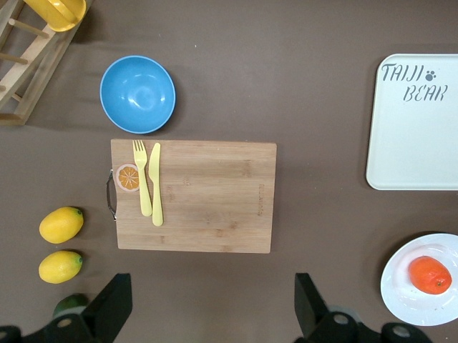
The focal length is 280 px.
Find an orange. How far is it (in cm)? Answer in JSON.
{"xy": [430, 275], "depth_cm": 56.1}
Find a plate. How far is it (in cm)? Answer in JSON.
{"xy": [404, 289], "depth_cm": 61.6}
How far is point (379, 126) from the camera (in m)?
0.546
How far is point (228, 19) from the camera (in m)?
0.512
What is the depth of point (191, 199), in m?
0.571
